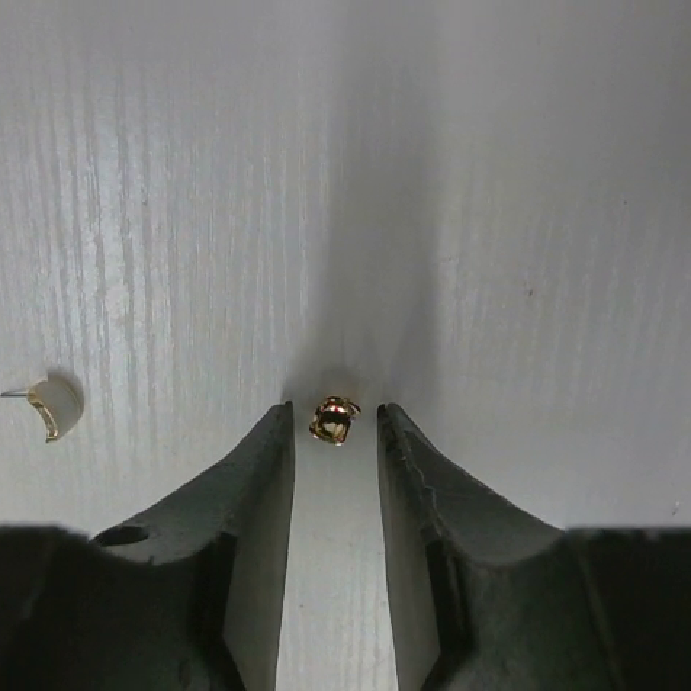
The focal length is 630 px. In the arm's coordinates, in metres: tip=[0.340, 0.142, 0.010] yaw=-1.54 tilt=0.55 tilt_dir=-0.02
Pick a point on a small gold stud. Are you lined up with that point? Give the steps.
Small gold stud: pixel (333, 418)
Where the gripper would land: (334, 415)
Error right in the picture ≈ -0.001 m
Error up in the picture ≈ -0.001 m
Picture right, in the arm's axes = (cos(yaw), sin(yaw)) = (cos(-1.54), sin(-1.54)) = (0.031, -1.000)
Picture up, in the arm's axes = (-sin(yaw), cos(yaw)) = (1.000, 0.031)
Move = error right · picture right + error up · picture up = -0.001 · (0.031, -1.000) + (-0.001) · (1.000, 0.031) = (-0.001, 0.001) m
New position = tip + move = (0.340, 0.142) + (-0.001, 0.001) = (0.339, 0.143) m
Length of the move = √((-0.001)² + 0.001²) = 0.001 m
Lined up (within 0.02 m)? 0.001 < 0.02, so yes
